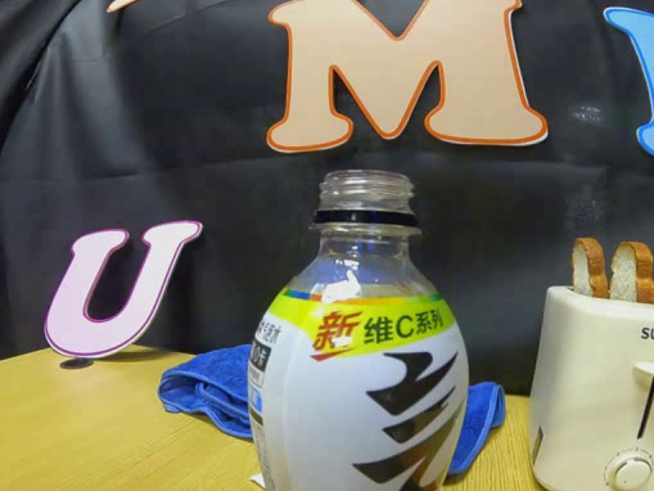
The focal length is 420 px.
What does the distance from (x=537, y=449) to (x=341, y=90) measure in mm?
557

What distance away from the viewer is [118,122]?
69.9cm

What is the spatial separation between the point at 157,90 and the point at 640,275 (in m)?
0.79

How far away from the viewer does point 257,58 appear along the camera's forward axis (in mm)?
609

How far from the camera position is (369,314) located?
92mm

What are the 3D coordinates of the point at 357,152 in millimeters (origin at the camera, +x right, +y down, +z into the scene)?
(40, -147, 552)

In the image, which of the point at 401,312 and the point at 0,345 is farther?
the point at 0,345

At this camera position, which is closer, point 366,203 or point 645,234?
point 366,203

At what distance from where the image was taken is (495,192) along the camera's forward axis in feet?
1.60

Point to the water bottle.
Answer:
[359,424]

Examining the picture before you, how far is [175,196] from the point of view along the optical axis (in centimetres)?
65.6

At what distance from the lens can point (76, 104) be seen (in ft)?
2.33

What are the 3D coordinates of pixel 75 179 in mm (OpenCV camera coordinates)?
(-500, -180, 709)

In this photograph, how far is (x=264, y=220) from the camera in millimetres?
597

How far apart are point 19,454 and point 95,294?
479 millimetres

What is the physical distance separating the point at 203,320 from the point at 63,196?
1.436ft

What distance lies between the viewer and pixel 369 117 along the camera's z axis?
550 millimetres

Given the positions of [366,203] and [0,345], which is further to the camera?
[0,345]
